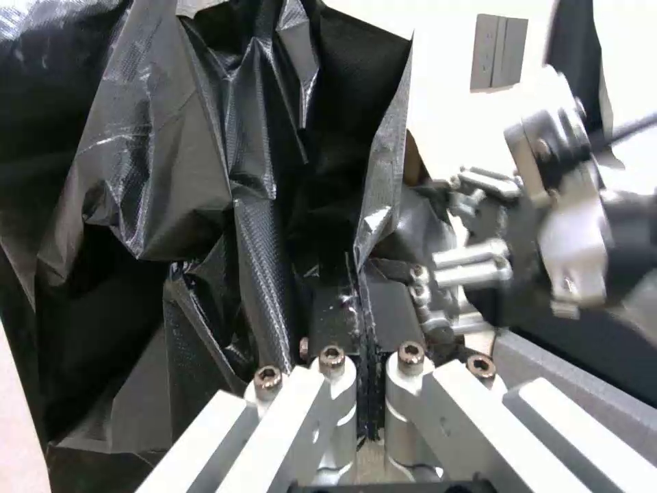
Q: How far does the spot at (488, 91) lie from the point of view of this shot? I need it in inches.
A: Somewhere near 24.9in.
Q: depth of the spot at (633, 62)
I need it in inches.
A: About 27.9in from the camera.
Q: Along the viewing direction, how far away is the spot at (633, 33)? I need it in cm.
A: The spot at (633, 33) sits about 69.7cm away.
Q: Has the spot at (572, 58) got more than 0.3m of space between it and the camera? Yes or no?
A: Yes.
